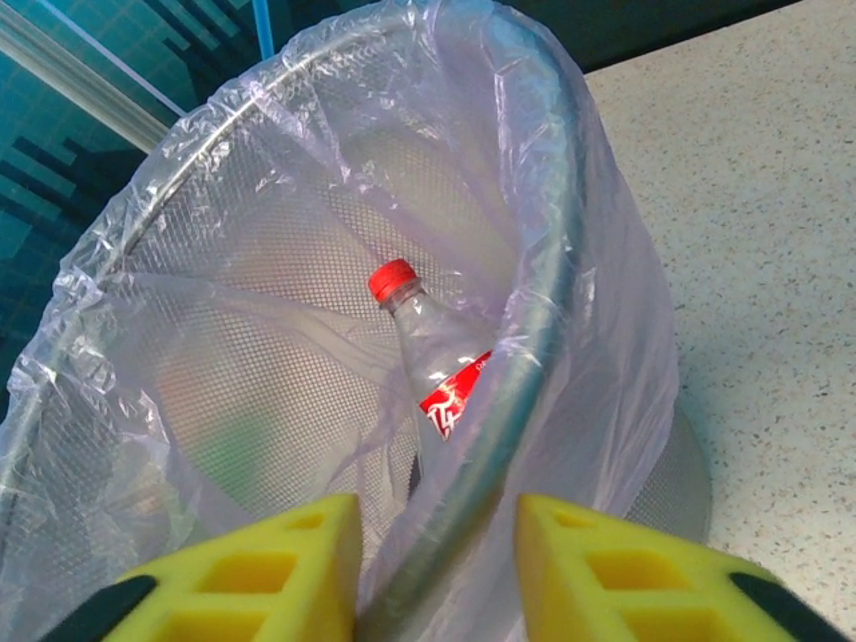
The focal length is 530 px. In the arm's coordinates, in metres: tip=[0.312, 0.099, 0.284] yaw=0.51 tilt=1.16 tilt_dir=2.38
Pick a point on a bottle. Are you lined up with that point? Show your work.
Bottle: pixel (447, 347)
Going straight down, the gripper lands at: (437, 520)
Gap right in the image: about -0.089 m
Gap up in the image: about 0.147 m
Image right, in the arm's axes = (cos(yaw), sin(yaw)) = (cos(0.51), sin(0.51)) = (0.873, 0.488)
Image up, in the arm's axes = (-sin(yaw), cos(yaw)) = (-0.488, 0.873)
Move = gap right * image right + gap up * image up = -0.089 * (0.873, 0.488) + 0.147 * (-0.488, 0.873) = (-0.149, 0.085) m
Target = tip + move = (0.312, 0.099) + (-0.149, 0.085) = (0.163, 0.184) m
Distance to move = sqrt((-0.149)^2 + 0.085^2) = 0.172 m
Lined up (within 0.02 m)? 0.172 >= 0.02, so no
